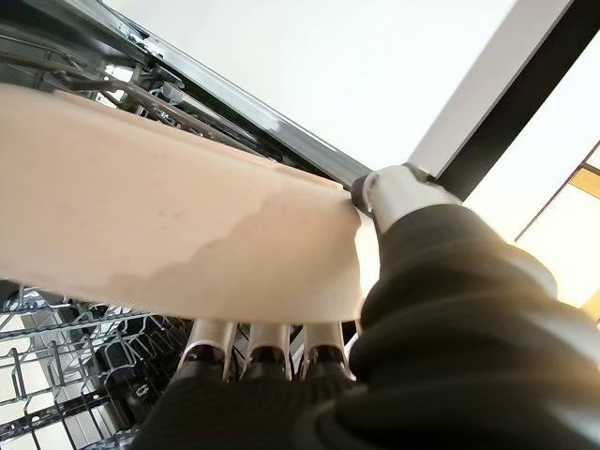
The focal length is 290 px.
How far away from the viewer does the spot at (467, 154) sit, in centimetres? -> approximately 21 centimetres
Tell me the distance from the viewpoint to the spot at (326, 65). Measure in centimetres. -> approximately 26 centimetres
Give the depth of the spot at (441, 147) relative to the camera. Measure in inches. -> approximately 9 inches
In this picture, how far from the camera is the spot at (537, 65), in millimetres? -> approximately 190 millimetres
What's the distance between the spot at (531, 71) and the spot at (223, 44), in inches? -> approximately 12 inches
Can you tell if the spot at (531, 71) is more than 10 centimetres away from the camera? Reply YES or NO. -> YES
